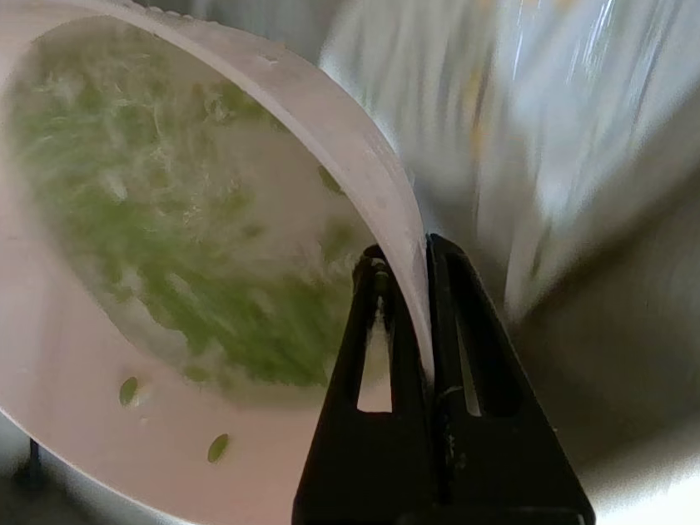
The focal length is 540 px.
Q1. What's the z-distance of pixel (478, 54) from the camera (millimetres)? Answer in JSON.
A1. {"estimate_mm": 354}

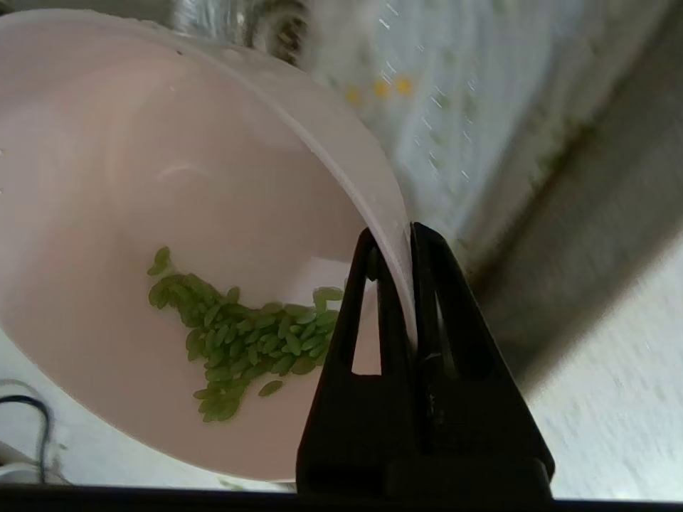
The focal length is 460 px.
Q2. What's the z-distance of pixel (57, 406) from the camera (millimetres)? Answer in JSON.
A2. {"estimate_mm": 423}

